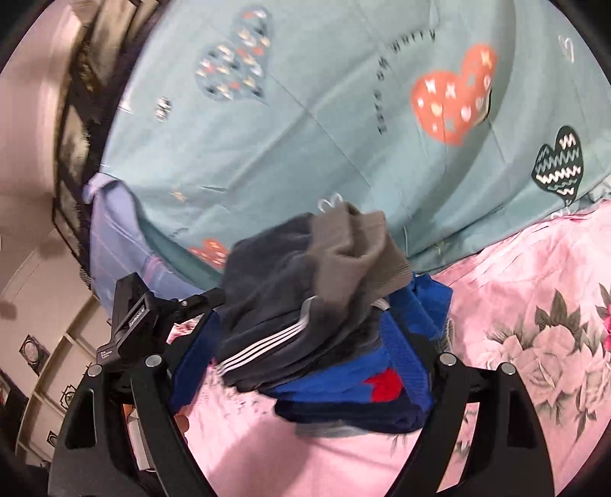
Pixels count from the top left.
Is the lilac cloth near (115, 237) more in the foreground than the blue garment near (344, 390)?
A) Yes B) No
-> B
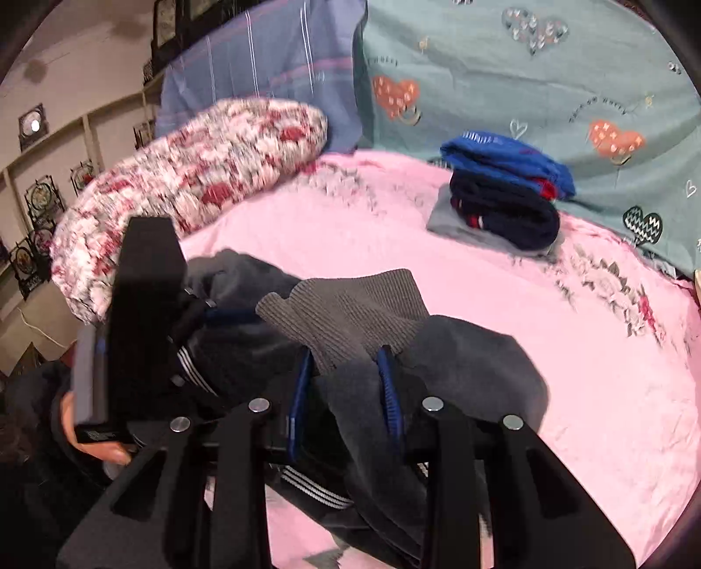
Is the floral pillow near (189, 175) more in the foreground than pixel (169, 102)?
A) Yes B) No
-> A
